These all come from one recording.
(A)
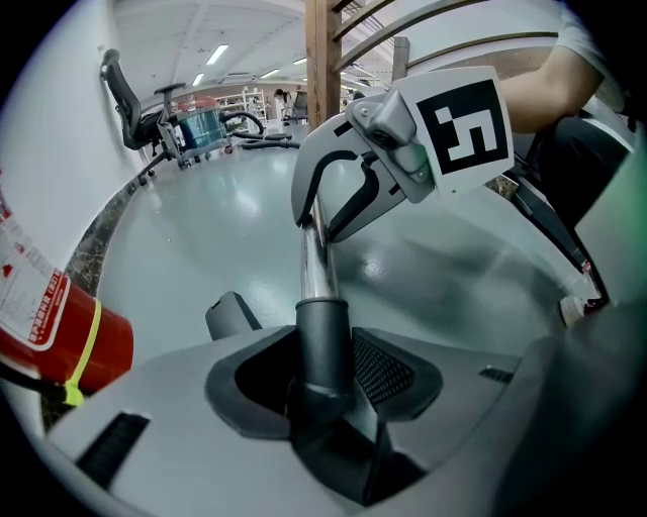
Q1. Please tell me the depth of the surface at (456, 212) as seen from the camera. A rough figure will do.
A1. 324 millimeters

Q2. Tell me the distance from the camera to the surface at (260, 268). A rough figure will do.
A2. 205 millimeters

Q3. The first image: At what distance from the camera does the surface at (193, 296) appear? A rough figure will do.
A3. 168 millimeters

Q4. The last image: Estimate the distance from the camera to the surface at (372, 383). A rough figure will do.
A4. 65 millimeters

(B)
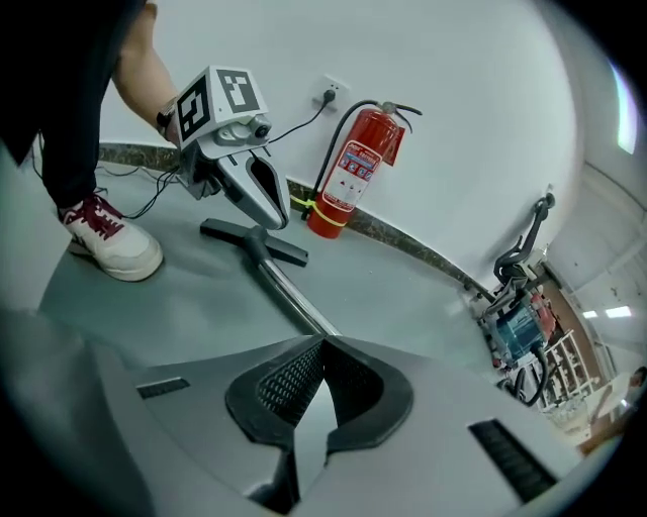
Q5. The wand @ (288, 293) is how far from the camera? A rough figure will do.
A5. 273 millimeters

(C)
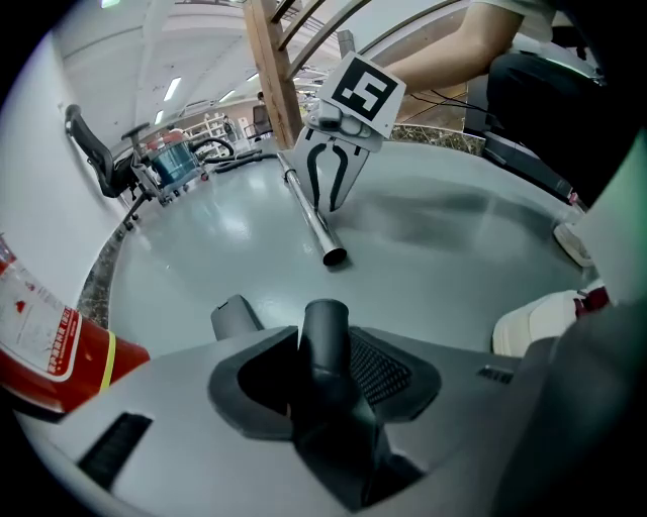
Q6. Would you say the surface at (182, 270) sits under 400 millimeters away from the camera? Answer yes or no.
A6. yes

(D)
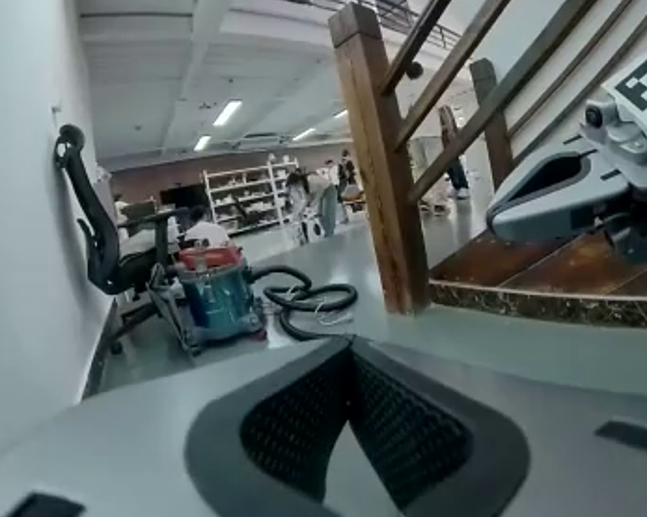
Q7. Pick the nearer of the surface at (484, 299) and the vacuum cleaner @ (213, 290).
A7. the surface at (484, 299)

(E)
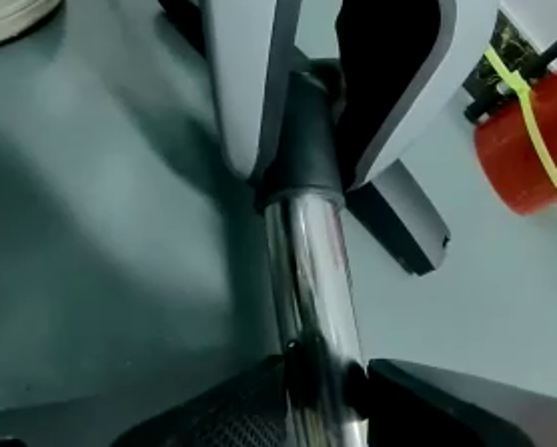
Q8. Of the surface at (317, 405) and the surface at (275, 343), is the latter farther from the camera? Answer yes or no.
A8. yes

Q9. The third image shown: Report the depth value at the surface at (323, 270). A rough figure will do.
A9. 193 millimeters

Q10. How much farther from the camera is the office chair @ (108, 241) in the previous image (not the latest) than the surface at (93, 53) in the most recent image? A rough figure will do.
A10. 1019 millimeters

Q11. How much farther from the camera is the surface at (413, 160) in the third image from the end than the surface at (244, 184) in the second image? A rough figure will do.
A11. 314 millimeters

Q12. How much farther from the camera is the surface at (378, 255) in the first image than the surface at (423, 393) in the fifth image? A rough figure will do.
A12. 154 millimeters

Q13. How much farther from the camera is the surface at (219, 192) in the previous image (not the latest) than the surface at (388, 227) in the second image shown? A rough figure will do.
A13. 4744 millimeters

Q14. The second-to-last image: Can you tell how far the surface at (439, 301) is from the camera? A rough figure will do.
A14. 1192 millimeters

